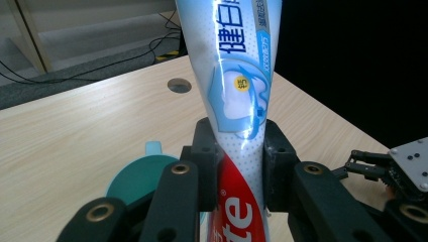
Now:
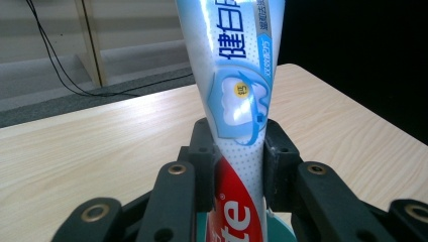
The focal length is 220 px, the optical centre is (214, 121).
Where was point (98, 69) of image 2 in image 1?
[39, 53]
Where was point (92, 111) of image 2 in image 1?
[42, 101]
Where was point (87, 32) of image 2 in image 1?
[18, 13]
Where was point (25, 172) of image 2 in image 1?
out of view
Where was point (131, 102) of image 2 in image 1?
[80, 90]
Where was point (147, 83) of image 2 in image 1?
[99, 65]
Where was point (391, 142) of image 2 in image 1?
[300, 106]
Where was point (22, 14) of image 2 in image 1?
out of view
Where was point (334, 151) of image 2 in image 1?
hidden
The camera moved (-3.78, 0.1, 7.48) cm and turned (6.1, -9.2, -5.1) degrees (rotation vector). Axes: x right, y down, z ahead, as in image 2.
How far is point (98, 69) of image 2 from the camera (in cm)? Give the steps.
Same point in image 1: (39, 53)
Lens distortion: small
With the camera's turn undone = (39, 53) rotated by (-6.1, 9.2, 5.1) degrees = (99, 72)
Shift in y = 72 - 69 = 3 px, too small to triangulate
Estimated depth ~ 137.5 cm
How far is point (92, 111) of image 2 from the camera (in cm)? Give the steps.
Same point in image 1: (42, 101)
Lens distortion: small
With the camera's turn undone = (42, 101) rotated by (-6.1, 9.2, 5.1) degrees = (95, 113)
Shift in x = 95 - 92 = 3 px, too small to triangulate
Estimated depth ~ 31.8 cm
